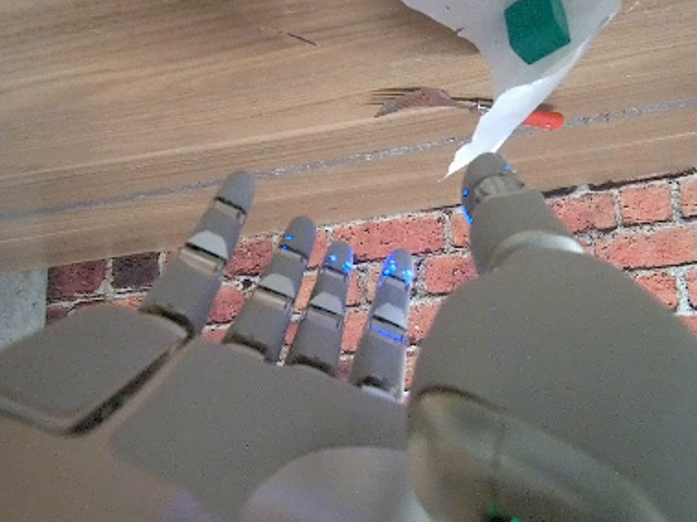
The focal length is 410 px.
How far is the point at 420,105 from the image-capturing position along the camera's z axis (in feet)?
1.130

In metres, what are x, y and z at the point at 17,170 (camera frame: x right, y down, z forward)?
(-0.286, -0.072, 0.353)

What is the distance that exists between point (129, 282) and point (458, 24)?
2.132 feet

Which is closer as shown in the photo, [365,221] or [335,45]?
[335,45]

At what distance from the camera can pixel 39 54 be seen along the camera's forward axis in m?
0.231

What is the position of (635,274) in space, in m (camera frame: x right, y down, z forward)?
(0.470, 0.021, 0.672)

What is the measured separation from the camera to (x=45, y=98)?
26.8 cm

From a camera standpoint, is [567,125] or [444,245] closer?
[567,125]

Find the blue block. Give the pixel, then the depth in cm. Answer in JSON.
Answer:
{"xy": [534, 22], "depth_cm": 24.0}

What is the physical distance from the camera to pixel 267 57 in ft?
0.860

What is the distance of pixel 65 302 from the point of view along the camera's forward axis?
69.9 cm

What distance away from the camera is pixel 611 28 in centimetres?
28.6

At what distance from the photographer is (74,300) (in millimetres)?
699

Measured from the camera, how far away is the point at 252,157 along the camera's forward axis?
40.0cm

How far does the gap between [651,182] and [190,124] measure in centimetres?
72.8

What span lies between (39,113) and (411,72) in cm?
26.1

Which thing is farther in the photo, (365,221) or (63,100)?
(365,221)

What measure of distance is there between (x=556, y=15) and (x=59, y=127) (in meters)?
0.340
